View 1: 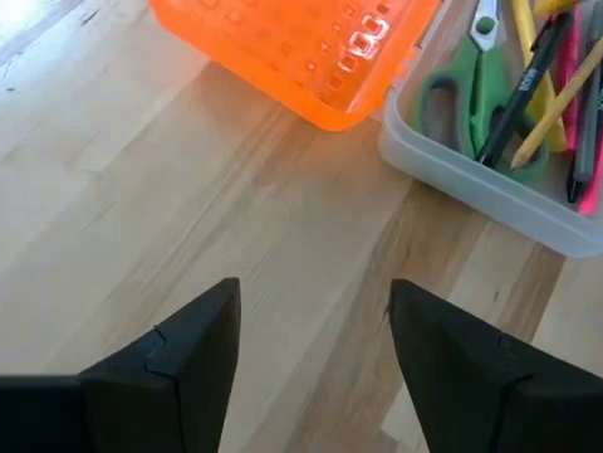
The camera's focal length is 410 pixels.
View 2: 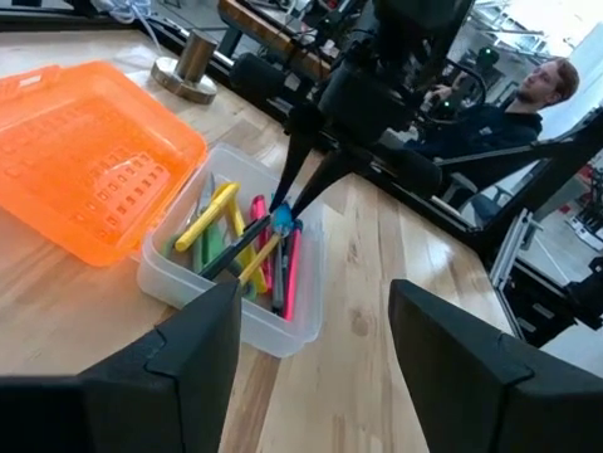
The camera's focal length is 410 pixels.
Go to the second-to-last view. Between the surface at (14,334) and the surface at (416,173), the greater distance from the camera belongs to the surface at (416,173).
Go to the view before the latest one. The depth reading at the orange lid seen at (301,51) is 23.7 cm.
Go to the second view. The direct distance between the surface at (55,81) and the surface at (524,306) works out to 83.8 cm.
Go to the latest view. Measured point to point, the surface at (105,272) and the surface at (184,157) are 18.4 cm apart.
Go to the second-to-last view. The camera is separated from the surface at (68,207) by 19.2 cm.
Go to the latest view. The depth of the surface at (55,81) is 32.5 cm.
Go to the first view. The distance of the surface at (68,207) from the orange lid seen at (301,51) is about 15.2 cm.
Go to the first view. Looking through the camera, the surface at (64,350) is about 16.9 cm away.
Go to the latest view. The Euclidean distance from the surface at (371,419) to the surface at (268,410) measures 8.7 cm.
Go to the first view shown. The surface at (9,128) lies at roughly 20.2 cm from the camera.
